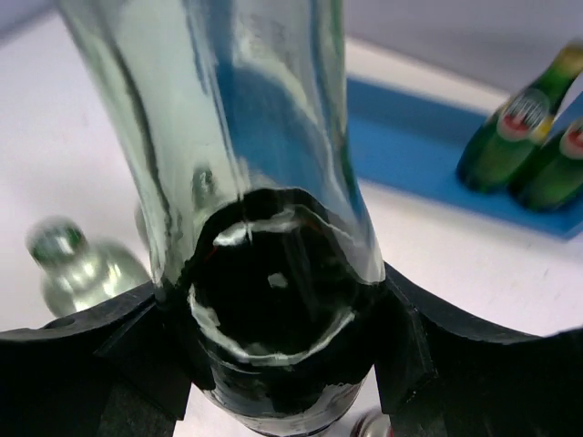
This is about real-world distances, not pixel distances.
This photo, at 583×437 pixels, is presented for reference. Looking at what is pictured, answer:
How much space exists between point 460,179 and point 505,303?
16.2cm

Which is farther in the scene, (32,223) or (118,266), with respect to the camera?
(32,223)

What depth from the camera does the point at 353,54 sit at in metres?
0.619

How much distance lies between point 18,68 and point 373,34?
1.833ft

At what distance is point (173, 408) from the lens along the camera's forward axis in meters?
0.105

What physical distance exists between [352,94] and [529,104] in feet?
0.827

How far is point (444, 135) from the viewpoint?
517 millimetres

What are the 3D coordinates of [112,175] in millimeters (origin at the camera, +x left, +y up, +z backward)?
(224, 50, -428)

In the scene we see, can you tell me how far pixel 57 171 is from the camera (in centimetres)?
42.2

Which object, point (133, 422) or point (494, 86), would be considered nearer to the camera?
point (133, 422)

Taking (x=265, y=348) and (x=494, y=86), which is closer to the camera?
(x=265, y=348)

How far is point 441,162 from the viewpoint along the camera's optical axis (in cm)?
48.6

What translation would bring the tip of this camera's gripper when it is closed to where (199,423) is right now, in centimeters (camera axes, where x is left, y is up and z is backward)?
(7.8, -15.6, -14.9)

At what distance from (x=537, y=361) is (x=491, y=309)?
0.392 m

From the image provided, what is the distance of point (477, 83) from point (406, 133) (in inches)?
8.40

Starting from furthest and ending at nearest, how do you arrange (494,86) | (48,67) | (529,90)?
1. (494,86)
2. (48,67)
3. (529,90)

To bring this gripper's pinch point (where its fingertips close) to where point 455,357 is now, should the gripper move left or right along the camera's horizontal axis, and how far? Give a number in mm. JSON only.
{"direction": "right", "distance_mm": 32}

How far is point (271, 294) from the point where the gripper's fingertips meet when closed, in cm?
7.2

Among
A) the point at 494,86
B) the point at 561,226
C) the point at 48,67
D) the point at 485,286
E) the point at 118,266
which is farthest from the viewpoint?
the point at 494,86

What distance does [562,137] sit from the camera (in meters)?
0.379

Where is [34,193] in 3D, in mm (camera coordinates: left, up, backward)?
(302, 26, -403)

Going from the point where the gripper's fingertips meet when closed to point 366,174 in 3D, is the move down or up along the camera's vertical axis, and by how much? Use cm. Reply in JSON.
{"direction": "up", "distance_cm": 7.3}

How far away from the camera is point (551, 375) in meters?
0.042

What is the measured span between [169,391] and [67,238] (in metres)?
0.138

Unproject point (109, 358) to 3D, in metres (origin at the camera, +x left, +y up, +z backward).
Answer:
(0.037, -0.028, -0.070)

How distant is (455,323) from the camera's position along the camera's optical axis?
0.247 feet

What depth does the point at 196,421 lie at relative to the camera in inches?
11.79
